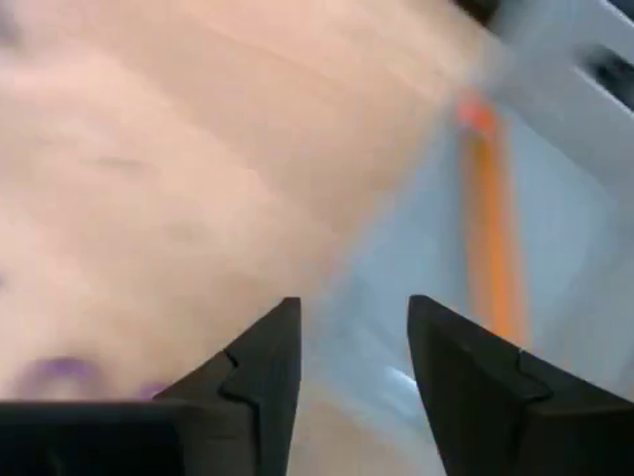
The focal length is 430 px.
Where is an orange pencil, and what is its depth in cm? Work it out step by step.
Position in the image: (489, 226)
Opposite edges: (464, 226), (514, 220)
Size in the image = sqrt((514 - 464)^2 + (226 - 220)^2) = 50 px
Physical size: about 3.0 cm
Distance = focal length * physical size / size in the image = 430 * 3.0 / 50 = 25.8 cm
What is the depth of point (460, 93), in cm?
25.5
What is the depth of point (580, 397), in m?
0.058
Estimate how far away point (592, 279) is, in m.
0.249
